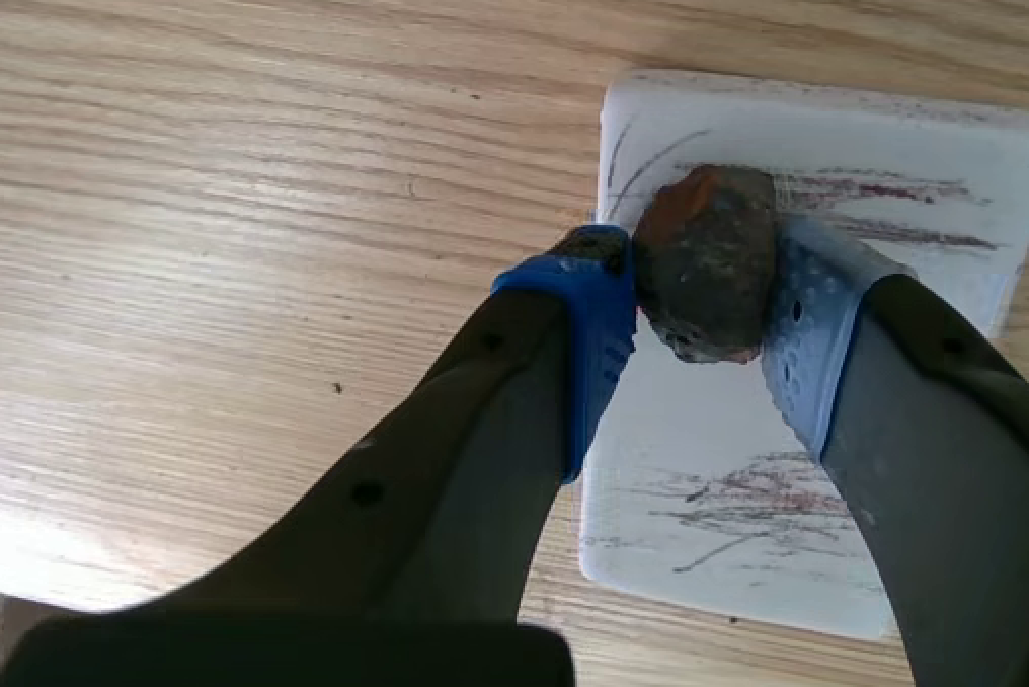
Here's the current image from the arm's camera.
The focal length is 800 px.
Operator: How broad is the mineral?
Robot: 2.2 centimetres.
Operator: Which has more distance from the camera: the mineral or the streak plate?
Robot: The mineral.
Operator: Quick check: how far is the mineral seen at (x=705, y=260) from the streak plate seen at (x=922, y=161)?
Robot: 3.7 centimetres.
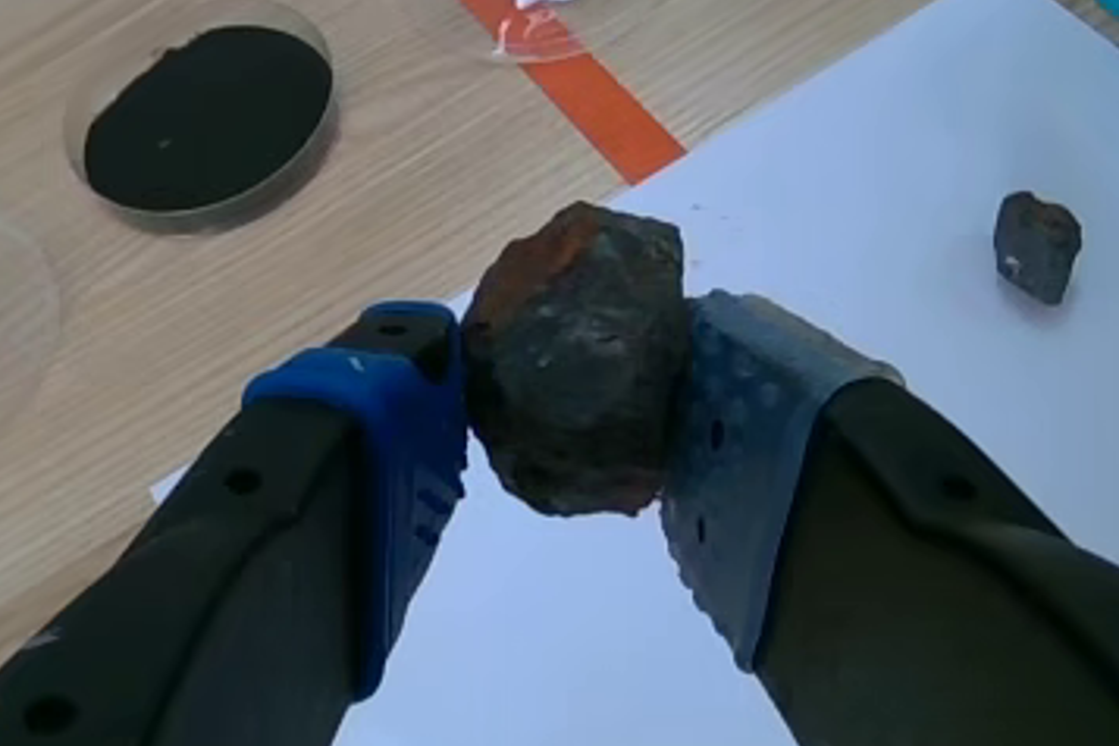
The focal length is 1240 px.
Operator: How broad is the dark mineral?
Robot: 2.3 centimetres.
